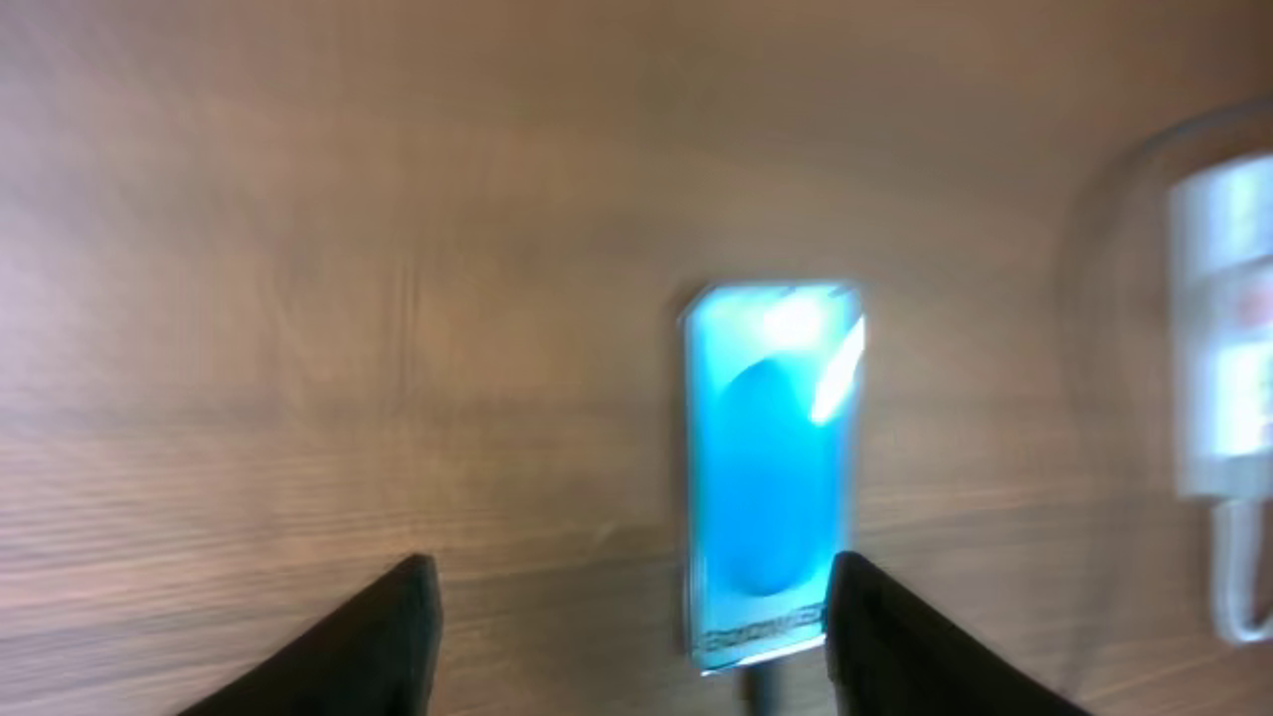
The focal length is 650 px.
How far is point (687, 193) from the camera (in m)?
0.241
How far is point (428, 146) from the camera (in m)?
0.200
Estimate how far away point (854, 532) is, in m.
0.288
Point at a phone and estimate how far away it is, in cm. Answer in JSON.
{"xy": [776, 335], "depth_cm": 25.2}
